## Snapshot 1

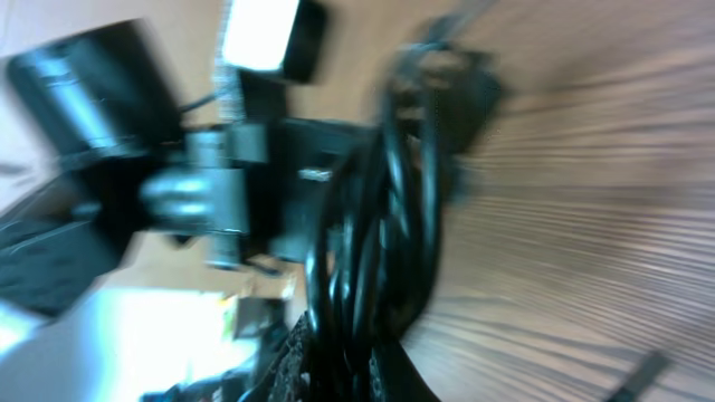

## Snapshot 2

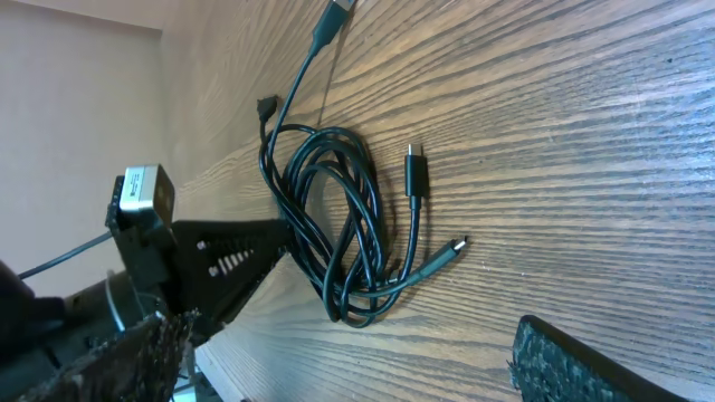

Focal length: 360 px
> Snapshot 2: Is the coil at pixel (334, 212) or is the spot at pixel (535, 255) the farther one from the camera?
The coil at pixel (334, 212).
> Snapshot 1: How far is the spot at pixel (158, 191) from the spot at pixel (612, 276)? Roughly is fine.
Around 0.26 m.
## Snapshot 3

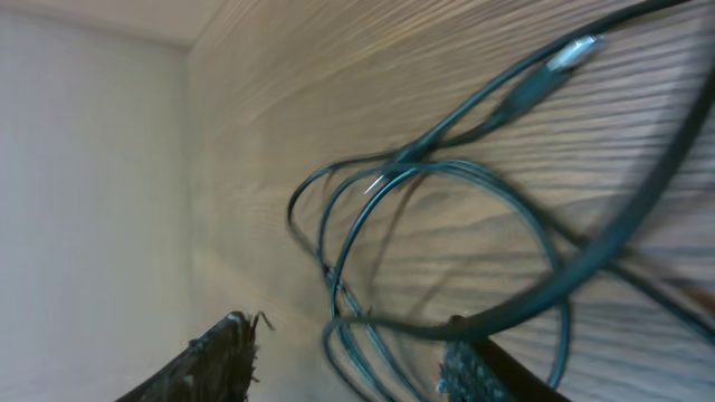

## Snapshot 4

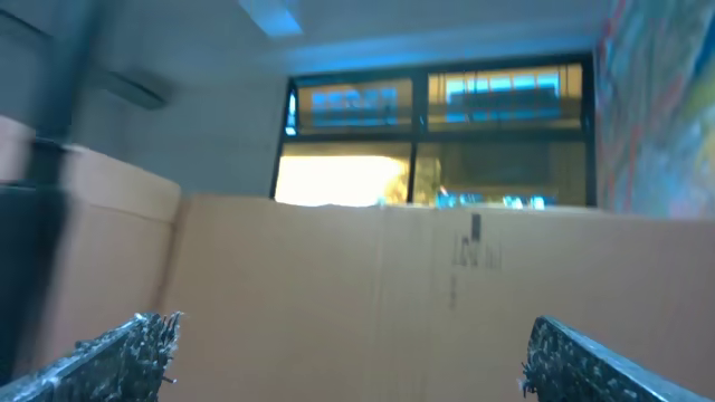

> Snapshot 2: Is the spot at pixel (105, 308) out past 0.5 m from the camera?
No.
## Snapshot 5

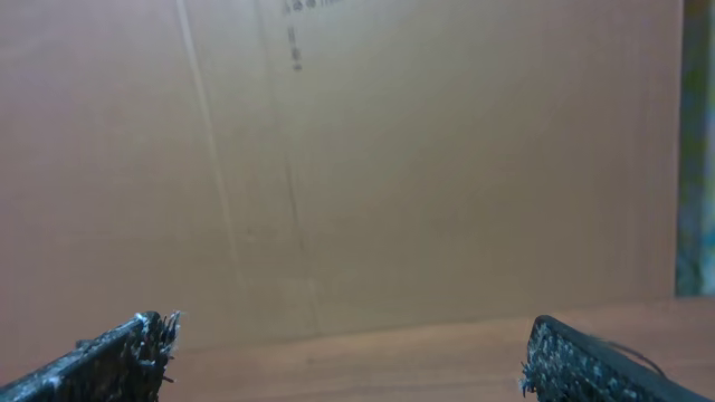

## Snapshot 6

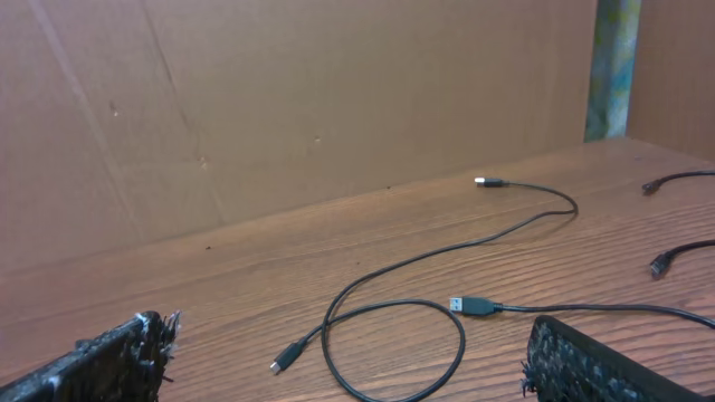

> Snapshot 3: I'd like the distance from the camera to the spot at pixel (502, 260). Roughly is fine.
Around 0.17 m.
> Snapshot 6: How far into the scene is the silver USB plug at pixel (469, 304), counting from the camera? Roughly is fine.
Around 0.34 m.
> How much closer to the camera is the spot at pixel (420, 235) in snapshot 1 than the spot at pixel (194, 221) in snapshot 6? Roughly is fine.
0.54 m.
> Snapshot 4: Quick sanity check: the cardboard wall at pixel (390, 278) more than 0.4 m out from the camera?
Yes.
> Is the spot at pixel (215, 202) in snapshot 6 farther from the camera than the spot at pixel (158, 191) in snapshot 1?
Yes.
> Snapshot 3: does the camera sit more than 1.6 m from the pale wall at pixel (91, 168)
No.
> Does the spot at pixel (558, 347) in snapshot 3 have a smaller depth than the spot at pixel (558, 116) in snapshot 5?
Yes.
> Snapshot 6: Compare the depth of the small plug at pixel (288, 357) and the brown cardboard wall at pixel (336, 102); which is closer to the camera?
The small plug.
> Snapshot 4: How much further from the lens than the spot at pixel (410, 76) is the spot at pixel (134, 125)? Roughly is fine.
Around 0.88 m.
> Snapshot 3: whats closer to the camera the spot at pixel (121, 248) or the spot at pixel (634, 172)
The spot at pixel (634, 172).
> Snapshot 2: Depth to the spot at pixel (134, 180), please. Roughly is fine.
Around 0.27 m.
